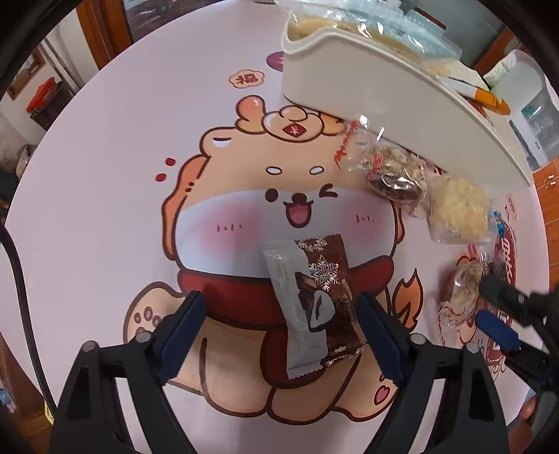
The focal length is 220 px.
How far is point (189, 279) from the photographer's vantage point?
0.405 ft

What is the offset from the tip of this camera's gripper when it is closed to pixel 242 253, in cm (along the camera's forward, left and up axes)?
(0.1, 2.2, 2.5)

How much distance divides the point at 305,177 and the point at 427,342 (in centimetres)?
12.9

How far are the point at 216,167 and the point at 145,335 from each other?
4.67 inches

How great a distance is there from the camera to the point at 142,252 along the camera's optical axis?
123 millimetres

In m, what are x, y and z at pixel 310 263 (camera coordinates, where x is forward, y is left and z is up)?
(0.120, -0.018, -0.015)

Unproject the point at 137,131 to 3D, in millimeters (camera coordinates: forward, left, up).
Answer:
(147, 127, 95)

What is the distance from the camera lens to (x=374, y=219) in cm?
15.0

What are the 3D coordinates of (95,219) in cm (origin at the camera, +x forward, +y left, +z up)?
(12.3, 14.3, 1.4)

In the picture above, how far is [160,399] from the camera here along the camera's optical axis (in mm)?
40

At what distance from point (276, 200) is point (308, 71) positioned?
4.15 inches

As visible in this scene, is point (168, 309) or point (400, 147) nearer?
point (168, 309)

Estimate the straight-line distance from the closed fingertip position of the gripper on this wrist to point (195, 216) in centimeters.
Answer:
7.2

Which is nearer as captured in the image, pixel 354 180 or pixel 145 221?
pixel 145 221

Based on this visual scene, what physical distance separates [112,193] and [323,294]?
0.170 meters

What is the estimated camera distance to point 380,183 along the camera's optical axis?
136mm

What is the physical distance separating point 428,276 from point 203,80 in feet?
0.929

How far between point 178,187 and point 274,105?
11.0 cm

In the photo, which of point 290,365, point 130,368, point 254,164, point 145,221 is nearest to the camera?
point 130,368

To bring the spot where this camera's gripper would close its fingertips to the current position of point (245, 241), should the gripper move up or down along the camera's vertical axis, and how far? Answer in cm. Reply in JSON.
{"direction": "up", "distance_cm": 3.2}

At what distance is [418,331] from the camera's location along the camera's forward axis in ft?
0.432

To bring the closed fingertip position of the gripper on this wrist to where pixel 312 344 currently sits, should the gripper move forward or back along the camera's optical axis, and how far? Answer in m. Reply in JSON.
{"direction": "back", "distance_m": 0.024}

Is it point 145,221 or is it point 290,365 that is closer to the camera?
point 290,365

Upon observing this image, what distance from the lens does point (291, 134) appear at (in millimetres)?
160

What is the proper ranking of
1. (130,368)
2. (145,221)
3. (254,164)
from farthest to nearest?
(254,164), (145,221), (130,368)

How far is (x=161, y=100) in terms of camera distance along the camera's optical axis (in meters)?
0.159

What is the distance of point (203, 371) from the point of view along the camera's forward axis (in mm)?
110
